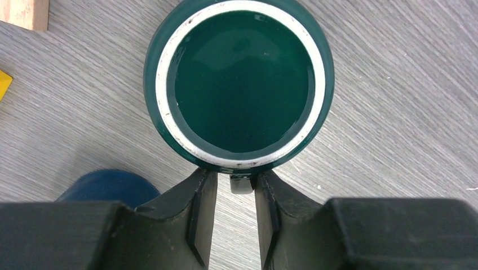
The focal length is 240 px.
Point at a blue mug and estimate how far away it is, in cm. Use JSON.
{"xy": [107, 188], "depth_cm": 18.1}
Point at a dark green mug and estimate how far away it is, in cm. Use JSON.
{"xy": [242, 84], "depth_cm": 11.3}
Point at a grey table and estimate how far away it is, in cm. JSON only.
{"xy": [394, 112], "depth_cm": 19.7}
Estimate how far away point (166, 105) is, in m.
0.11
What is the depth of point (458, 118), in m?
0.20
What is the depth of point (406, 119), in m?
0.20
